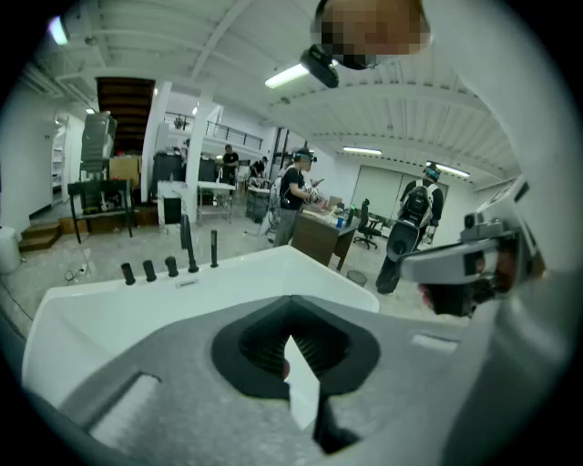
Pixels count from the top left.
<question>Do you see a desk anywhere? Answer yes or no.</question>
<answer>yes</answer>
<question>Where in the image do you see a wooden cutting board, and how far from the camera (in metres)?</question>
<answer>can't see any wooden cutting board</answer>
